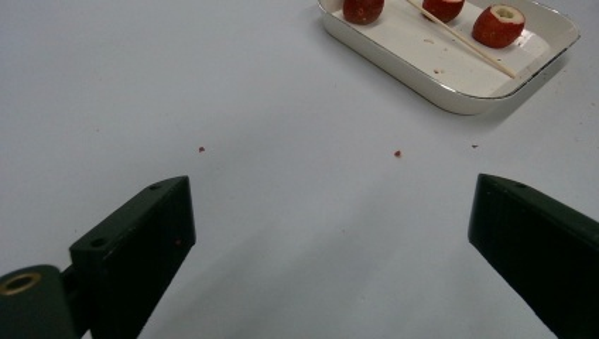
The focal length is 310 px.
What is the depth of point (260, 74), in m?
0.193
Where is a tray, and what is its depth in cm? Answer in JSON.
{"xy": [401, 41], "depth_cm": 22.0}
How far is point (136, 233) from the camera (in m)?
0.065
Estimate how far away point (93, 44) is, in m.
0.201
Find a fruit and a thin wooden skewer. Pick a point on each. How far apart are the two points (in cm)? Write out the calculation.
Fruit: pixel (497, 28), depth ≈ 21.0 cm
Thin wooden skewer: pixel (431, 17), depth ≈ 23.0 cm
Difference in the image plane ≈ 4.1 cm
Depth difference = 23.0 − 21.0 = 2.0 cm
Total distance = √(difference in the image plane² + depth difference²) = √(4.1² + 2.0²) = 4.6 cm
